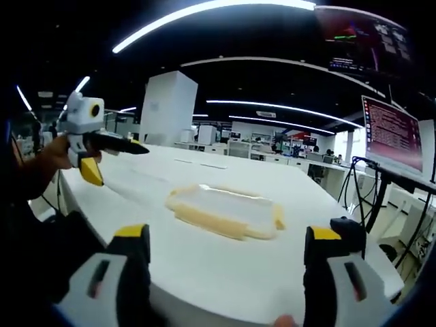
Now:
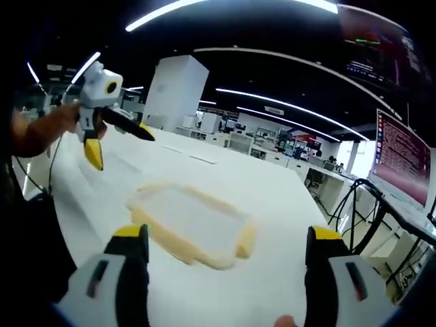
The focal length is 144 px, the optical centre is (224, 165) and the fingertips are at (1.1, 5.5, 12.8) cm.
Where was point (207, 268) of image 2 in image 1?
[255, 240]
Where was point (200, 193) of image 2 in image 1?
[227, 189]
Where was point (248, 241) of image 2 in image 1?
[281, 218]
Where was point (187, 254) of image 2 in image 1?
[237, 233]
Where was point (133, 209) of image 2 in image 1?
[175, 208]
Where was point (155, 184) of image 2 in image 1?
[187, 188]
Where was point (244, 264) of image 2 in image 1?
[283, 235]
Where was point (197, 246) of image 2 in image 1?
[244, 224]
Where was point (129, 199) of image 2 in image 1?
[168, 201]
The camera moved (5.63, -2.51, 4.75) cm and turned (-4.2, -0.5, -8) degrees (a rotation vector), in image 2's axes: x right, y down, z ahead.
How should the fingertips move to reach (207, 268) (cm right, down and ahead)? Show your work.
Match in image 1: (255, 240)
Lens distortion: too large to triangulate
Depth ≈ 14.0 cm
Right of the camera ≈ -2.1 cm
Down from the camera ≈ 12.3 cm
From the fingertips = (right, down, depth) − fingertips = (-2.1, 12.3, 14.0) − (1.1, 5.5, 12.8) = (-3.2, 6.8, 1.2) cm
Between the fingers? no
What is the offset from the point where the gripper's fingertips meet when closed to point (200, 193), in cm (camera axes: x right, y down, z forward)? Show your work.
Match in image 1: (227, 189)
Lens distortion: small
With the camera's turn undone = (227, 189) rotated by (4.2, 0.5, 8) degrees = (226, 179)
Parallax in x = 226 − 200 = 26 px
Pixels from centre = 226 − 224 = 2 px
Depth = (focal length × move right − pixels from centre × move ahead) / parallax = (144 × 5.63 − 2 × 4.75) / 26 = (810.72 − 9.5) / 26 = 801.22 / 26 = 30.8 cm
Right of the camera ≈ -5.3 cm
Down from the camera ≈ 6.1 cm
From the fingertips = (right, down, depth) − fingertips = (-5.3, 6.1, 30.8) − (1.1, 5.5, 12.8) = (-6.4, 0.6, 18.0) cm
Between the fingers? no
